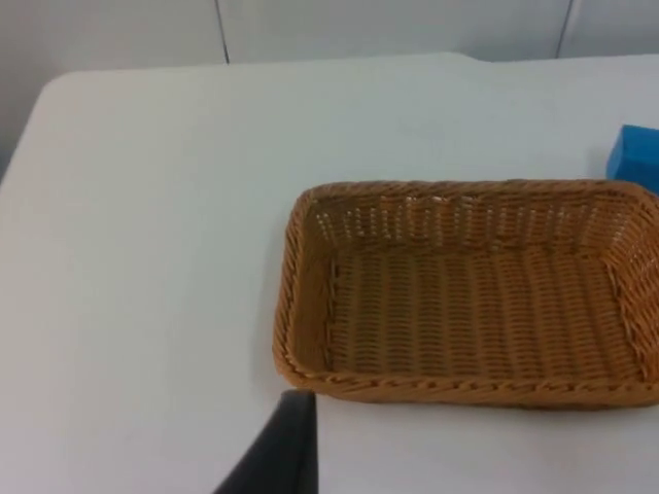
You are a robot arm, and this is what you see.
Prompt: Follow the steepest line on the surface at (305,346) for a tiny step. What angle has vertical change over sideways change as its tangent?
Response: 71 degrees

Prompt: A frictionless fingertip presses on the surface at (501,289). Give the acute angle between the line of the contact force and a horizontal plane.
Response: 89 degrees

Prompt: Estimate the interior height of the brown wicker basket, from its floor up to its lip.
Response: 5.4 centimetres

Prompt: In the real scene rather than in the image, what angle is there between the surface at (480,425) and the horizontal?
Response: 0 degrees

